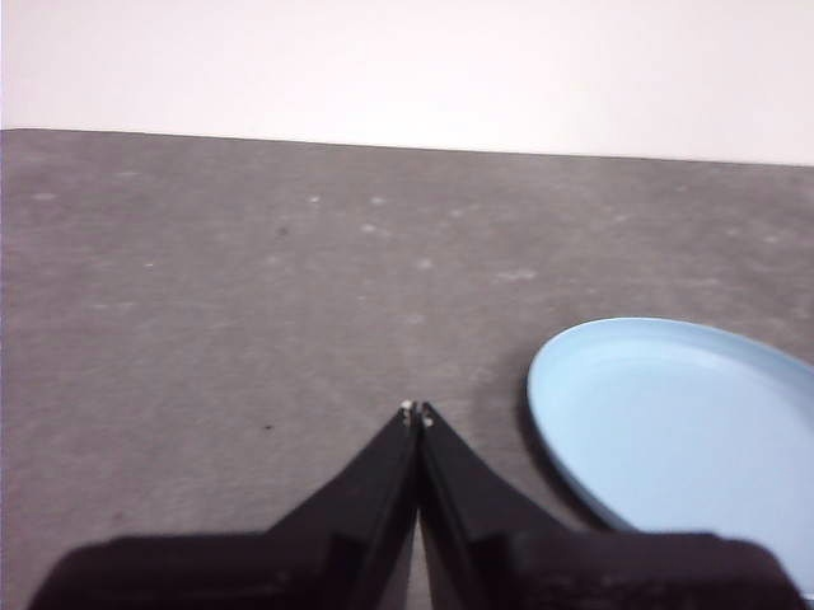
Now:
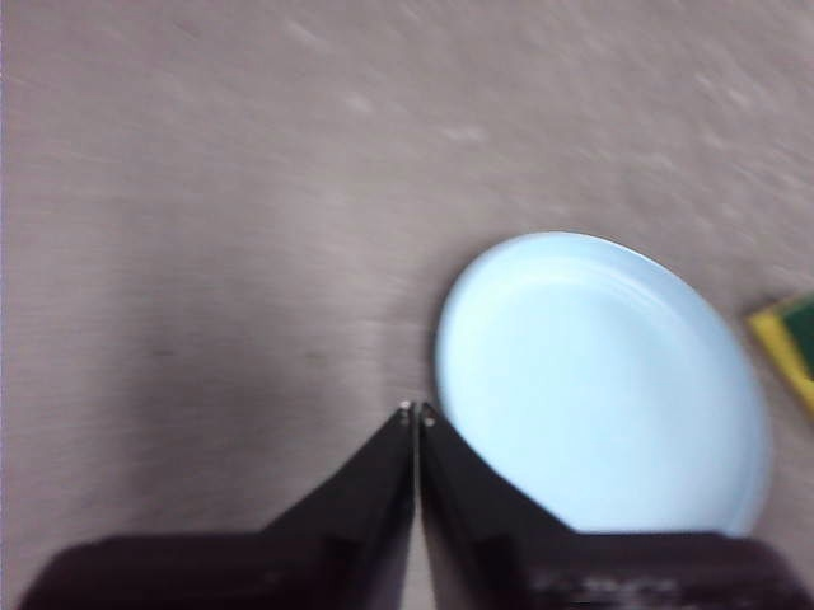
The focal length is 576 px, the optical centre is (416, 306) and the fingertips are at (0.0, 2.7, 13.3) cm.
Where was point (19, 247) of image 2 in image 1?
[152, 360]
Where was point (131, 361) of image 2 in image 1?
[240, 433]
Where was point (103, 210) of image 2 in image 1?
[220, 336]
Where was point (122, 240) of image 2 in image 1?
[235, 353]
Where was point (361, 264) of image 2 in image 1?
[443, 361]
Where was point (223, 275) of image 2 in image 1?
[320, 372]
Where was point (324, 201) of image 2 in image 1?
[403, 321]
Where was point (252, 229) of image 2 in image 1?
[343, 342]
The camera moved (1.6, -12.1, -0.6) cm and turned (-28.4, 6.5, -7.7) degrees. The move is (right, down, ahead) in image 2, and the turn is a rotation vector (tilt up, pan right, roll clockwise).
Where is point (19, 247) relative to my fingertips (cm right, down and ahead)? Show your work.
In image 1: (152, 360)
Lens distortion: small
With the camera's turn undone = (152, 360) rotated by (28.4, -6.5, 7.7) degrees = (50, 5)
Shift in y = 5 - 247 = -242 px
Pixels from centre = 5 - 306 = -301 px
Depth = (focal length * move down - pixels from centre * move ahead) / shift = (576 * (-12.1) - (-301) * (-0.6)) / (-242) = (-6969.6 - 180.6) / (-242) = -7150.2 / (-242) = 29.5 cm
Right of the camera = (x - centre x) * depth / focal length = (19 - 416) * 29.5 / 576 = -20.3 cm
Down from the camera = (y - centre y) * depth / focal length = (247 - 306) * 29.5 / 576 = -3.0 cm
From the fingertips = (right, down, depth) - fingertips = (-20.3, -3.0, 29.5) - (0.0, 2.7, 13.3) = (-20.3, -5.7, 16.2) cm
If I closed now, would that point be between the fingertips? no
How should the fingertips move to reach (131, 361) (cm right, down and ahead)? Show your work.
In image 1: (240, 433)
Lens distortion: small
With the camera's turn undone = (240, 433) rotated by (28.4, -6.5, 7.7) degrees = (162, 109)
Shift in y = 109 - 361 = -252 px
Pixels from centre = 109 - 306 = -197 px
Depth = (focal length * move down - pixels from centre * move ahead) / shift = (576 * (-12.1) - (-197) * (-0.6)) / (-252) = (-6969.6 - 118.2) / (-252) = -7087.8 / (-252) = 28.1 cm
Right of the camera = (x - centre x) * depth / focal length = (131 - 416) * 28.1 / 576 = -13.9 cm
Down from the camera = (y - centre y) * depth / focal length = (361 - 306) * 28.1 / 576 = 2.7 cm
From the fingertips = (right, down, depth) - fingertips = (-13.9, 2.7, 28.1) - (0.0, 2.7, 13.3) = (-13.9, 0.0, 14.8) cm
If I closed now, would that point be between the fingertips? no
